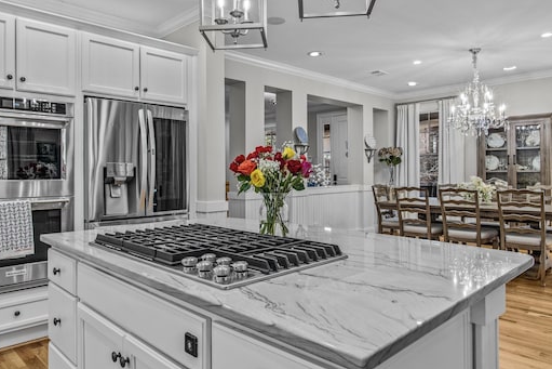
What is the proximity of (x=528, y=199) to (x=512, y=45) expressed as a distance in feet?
5.96

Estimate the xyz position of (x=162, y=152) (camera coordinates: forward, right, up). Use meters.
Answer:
(3.38, -0.95, 0.27)

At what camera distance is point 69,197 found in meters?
2.94

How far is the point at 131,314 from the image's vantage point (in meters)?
1.33

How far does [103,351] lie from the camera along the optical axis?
4.87 feet

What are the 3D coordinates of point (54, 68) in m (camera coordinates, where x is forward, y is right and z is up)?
(2.86, -1.58, 0.83)

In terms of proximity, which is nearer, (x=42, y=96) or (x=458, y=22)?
(x=42, y=96)

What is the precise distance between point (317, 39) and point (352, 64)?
125cm

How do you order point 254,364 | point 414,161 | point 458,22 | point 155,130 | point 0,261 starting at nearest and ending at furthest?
point 254,364
point 0,261
point 155,130
point 458,22
point 414,161

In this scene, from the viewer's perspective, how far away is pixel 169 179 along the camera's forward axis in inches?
135

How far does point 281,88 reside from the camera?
5.67m

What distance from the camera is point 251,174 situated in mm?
1802

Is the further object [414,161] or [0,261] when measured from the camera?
[414,161]

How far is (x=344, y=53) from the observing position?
5124 millimetres

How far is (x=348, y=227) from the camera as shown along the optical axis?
6.96m

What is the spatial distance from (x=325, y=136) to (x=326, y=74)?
2561mm

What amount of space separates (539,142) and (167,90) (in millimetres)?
5343

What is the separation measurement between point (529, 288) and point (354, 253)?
348 centimetres

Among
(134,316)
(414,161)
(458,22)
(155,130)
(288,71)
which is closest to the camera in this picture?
(134,316)

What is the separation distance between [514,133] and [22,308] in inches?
256

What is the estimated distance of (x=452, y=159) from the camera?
714 centimetres

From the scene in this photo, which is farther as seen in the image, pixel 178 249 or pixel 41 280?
pixel 41 280

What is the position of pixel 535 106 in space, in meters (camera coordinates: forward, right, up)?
(6.39, 3.94, 1.19)
